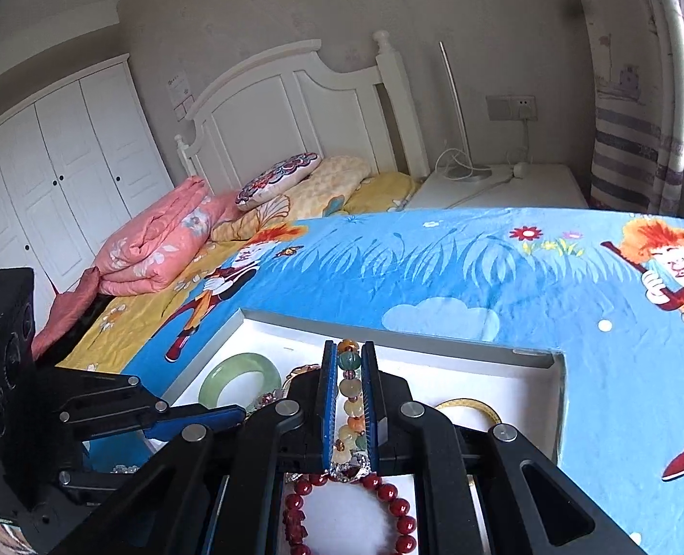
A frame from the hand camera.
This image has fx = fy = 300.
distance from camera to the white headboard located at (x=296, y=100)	1.094 metres
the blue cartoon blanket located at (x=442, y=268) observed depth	0.298 metres
